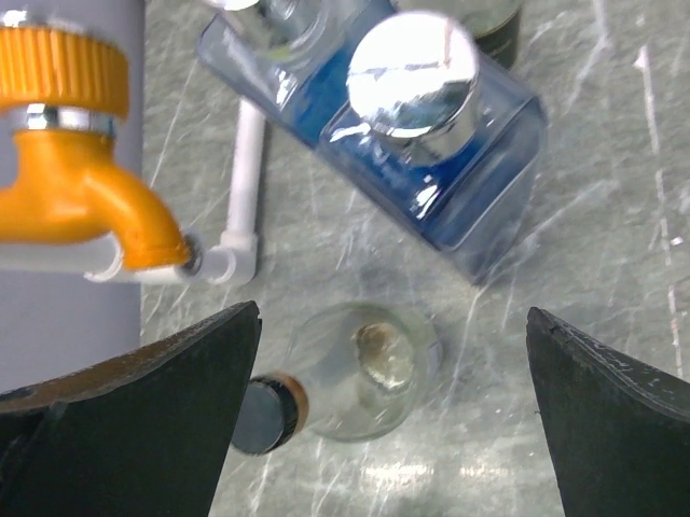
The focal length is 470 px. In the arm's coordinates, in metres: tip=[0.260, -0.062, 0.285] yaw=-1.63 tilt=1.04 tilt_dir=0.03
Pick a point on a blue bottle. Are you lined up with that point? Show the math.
Blue bottle: pixel (429, 162)
Where the gripper would land if lowered straight down: (447, 326)
Offset right in the image ≈ 0.013 m (measured in the arm's xy plane; from this camera angle, the point appears left of the landing spot)
Offset up in the image ≈ 0.045 m
Image right, in the arm's axes = (cos(yaw), sin(yaw)) = (cos(-1.63), sin(-1.63)) = (-0.059, -0.998)
Image up, in the arm's axes = (-sin(yaw), cos(yaw)) = (0.998, -0.059)
Move = offset right × image right + offset up × image up = 0.013 × (-0.059, -0.998) + 0.045 × (0.998, -0.059) = (0.044, -0.016) m
Target = tip + move = (0.260, -0.062) + (0.044, -0.016) = (0.304, -0.078) m
Distance to move = √(0.044² + (-0.016)²) = 0.047 m
Lined up (within 0.02 m)? 0.047 ≥ 0.02, so no
